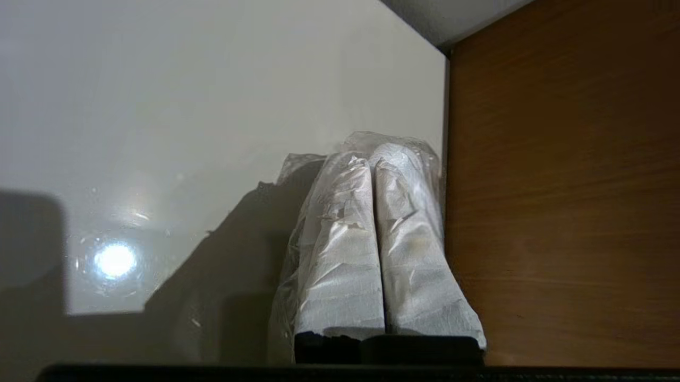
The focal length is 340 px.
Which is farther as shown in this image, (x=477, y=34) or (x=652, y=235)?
(x=477, y=34)

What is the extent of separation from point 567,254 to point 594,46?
149 mm

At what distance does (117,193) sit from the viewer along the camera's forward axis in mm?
132

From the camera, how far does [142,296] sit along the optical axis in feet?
0.442

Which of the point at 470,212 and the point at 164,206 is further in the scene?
the point at 470,212

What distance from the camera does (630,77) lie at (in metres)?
0.216

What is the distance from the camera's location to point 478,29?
1.074 feet

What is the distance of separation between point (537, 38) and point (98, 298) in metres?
0.335

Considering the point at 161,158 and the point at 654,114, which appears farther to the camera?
the point at 654,114

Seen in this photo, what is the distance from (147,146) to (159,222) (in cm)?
3.2

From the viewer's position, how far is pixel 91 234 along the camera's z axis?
0.124 metres

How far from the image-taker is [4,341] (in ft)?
0.359

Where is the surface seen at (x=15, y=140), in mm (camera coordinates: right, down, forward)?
(-111, -18, 115)

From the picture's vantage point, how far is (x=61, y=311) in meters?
0.117

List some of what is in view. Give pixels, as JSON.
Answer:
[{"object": "brown wood-grain desk", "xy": [563, 186]}]

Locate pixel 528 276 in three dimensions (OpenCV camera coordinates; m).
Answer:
(0.126, 0.057, 0.229)

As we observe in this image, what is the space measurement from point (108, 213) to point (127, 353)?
52mm

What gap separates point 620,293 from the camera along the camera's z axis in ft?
0.616
